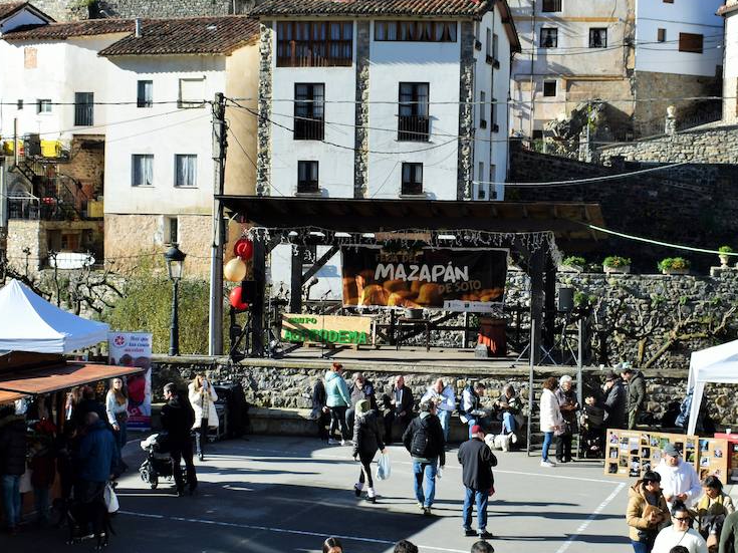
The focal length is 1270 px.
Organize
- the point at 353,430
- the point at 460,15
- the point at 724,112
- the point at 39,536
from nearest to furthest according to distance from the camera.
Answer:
the point at 39,536
the point at 353,430
the point at 460,15
the point at 724,112

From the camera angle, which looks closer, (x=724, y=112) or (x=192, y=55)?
(x=192, y=55)

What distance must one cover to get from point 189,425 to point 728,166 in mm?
32371

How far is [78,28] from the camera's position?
52.8m

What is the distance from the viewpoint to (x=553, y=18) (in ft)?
187

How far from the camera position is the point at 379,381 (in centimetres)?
2279

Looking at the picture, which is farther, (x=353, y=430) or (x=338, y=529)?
(x=353, y=430)

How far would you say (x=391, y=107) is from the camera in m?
41.5

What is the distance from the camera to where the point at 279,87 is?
4194 centimetres

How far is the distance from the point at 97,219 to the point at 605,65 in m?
23.7

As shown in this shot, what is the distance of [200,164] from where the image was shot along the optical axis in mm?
45197

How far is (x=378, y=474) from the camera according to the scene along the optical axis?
18452 millimetres

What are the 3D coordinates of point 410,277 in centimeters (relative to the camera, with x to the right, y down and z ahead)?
(76, 2, 2356)

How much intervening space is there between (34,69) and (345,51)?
18210 millimetres

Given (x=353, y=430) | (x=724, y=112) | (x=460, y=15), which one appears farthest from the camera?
(x=724, y=112)

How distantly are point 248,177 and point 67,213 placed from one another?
7.72 metres

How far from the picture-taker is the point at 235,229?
43.8 m

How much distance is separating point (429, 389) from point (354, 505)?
5.69m

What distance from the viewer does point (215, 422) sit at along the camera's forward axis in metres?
20.6

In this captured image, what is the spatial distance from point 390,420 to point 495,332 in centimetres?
498

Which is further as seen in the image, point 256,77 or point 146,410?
point 256,77

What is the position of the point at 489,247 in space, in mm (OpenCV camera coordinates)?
(2217, -534, 23357)

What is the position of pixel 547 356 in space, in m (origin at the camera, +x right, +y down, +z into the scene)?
(3.43, 1.54, 24.30)
